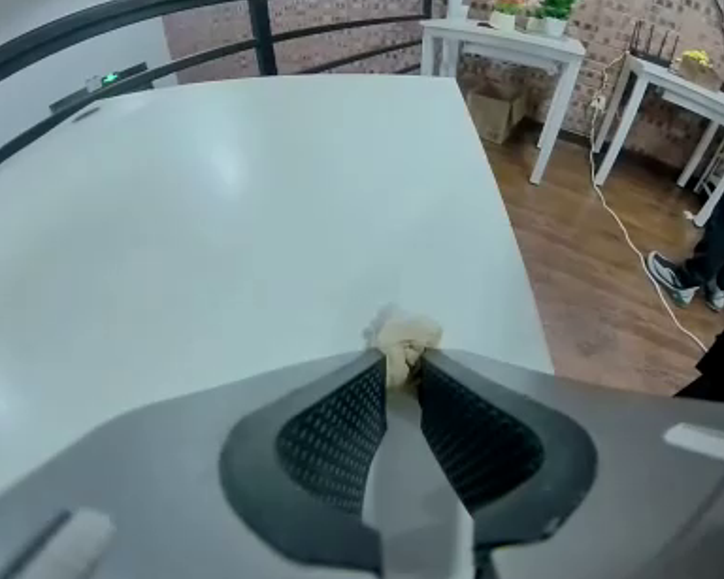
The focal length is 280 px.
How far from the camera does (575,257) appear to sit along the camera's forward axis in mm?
1048

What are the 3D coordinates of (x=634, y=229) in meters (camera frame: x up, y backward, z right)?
(0.226, -1.077, 1.413)

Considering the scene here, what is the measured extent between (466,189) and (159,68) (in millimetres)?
997

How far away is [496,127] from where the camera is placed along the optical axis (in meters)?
1.54

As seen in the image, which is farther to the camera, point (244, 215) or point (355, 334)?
point (244, 215)

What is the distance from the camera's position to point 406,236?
0.17 m

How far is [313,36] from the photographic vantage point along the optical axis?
7.332ft

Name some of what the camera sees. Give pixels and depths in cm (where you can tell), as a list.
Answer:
- white table (197,225): 19.4 cm
- small crumpled tissue (406,338)
- black railing (253,21): 72.2 cm

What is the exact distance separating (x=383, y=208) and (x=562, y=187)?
1.66 metres

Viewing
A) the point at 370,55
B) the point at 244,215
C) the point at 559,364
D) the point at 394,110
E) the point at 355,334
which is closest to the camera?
the point at 355,334

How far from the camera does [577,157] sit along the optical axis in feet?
4.81

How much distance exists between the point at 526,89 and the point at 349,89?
81.57 inches

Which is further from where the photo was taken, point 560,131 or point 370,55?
point 560,131

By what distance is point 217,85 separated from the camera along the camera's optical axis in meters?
0.39

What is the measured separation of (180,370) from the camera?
13.6 cm

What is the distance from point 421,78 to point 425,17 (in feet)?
6.24

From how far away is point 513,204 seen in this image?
127.2cm

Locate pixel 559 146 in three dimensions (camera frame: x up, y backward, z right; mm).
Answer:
(965, -1556, 1412)
